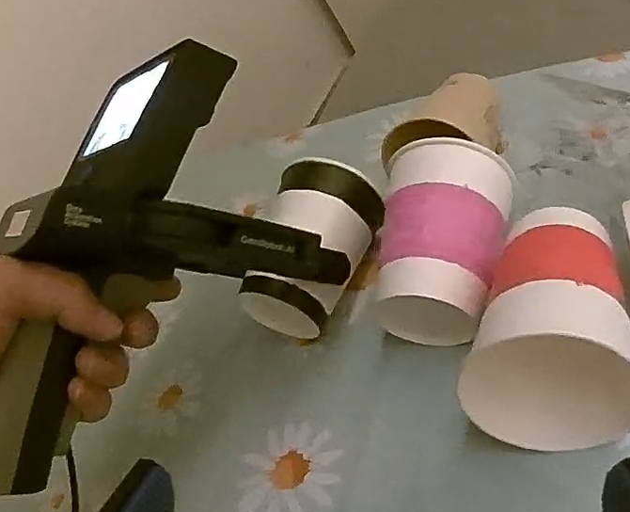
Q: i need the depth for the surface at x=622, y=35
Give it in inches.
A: 19.0 inches
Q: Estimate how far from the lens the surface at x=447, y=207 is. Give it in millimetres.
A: 277 millimetres
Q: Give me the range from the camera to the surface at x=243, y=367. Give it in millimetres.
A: 372 millimetres
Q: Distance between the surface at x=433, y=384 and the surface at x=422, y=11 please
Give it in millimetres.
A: 659 millimetres
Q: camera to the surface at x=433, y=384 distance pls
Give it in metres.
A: 0.280 metres
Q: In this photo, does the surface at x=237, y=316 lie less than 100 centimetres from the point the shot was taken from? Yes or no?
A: yes
